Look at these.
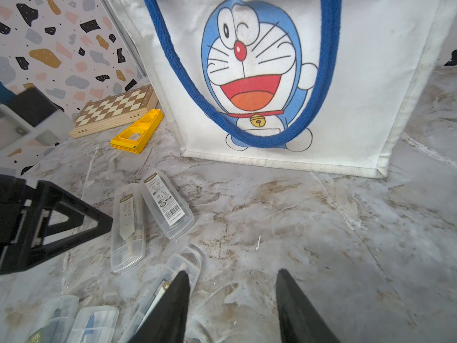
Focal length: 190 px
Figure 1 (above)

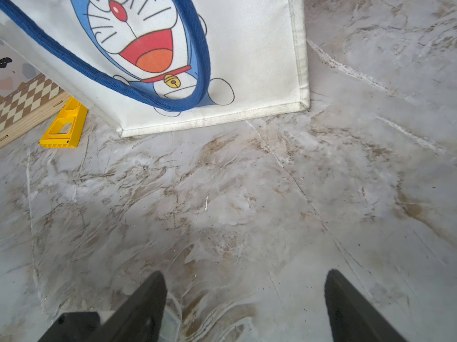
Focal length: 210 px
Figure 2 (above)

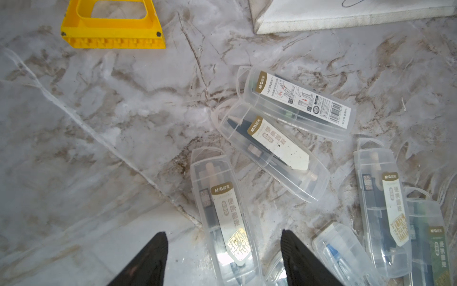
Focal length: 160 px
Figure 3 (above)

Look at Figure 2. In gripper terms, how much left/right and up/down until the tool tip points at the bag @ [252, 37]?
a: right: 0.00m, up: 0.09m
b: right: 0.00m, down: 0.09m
a
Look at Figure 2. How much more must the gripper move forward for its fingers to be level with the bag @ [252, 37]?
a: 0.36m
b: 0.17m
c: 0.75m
b
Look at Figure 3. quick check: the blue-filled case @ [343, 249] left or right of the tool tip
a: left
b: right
b
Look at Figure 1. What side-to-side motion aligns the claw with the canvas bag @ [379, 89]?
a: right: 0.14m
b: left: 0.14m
a
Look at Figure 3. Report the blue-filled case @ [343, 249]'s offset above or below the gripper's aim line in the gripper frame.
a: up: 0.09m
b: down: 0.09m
b
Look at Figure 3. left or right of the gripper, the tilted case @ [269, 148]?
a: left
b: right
b
